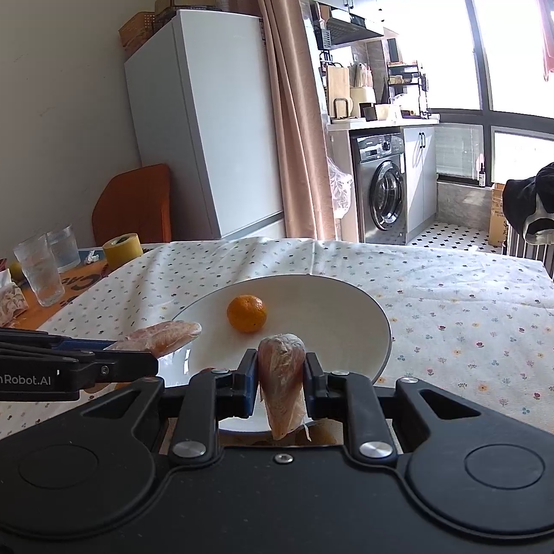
Before I do anything, I need to know how wide the plastic-wrapped orange fruit at (246, 312) is. Answer: 41 millimeters
What's the depth of the plate at (339, 322) in this frame? Answer: 302 millimeters
Report the depth value at the plastic-wrapped orange fruit at (246, 312). Answer: 316 millimeters
